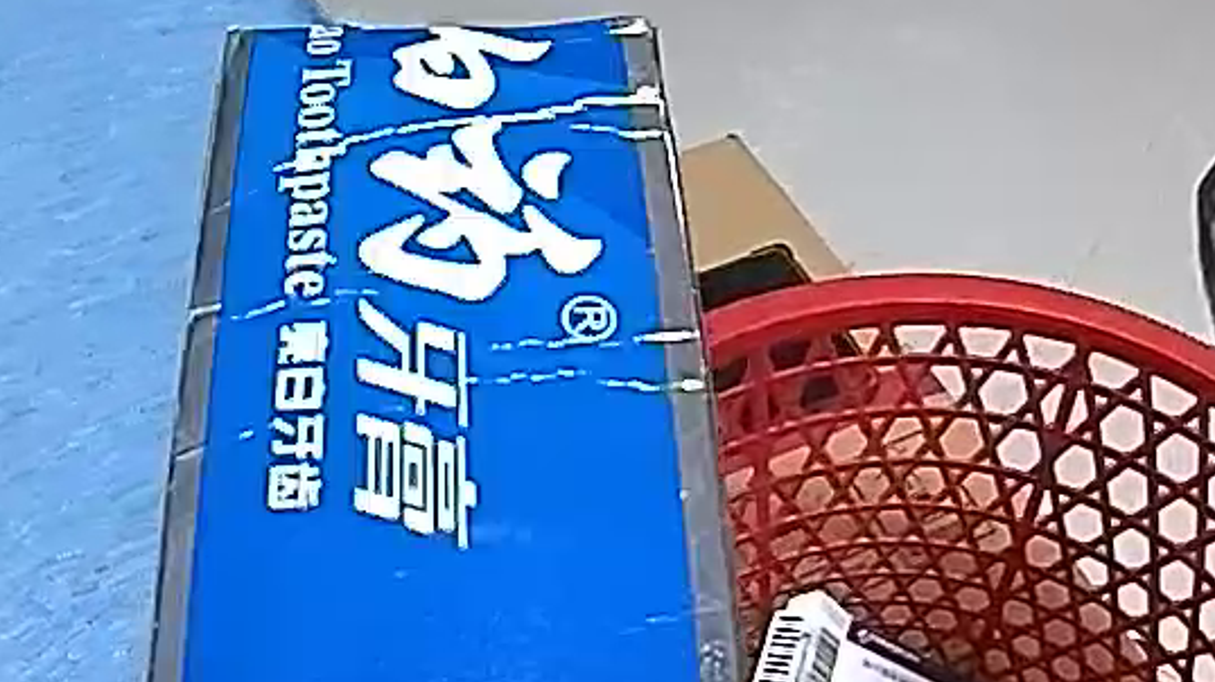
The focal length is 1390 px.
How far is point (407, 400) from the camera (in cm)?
9.7
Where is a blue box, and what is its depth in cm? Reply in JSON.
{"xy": [455, 556], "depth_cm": 9.0}
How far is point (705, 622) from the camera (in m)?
0.09
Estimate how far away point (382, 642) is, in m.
0.09
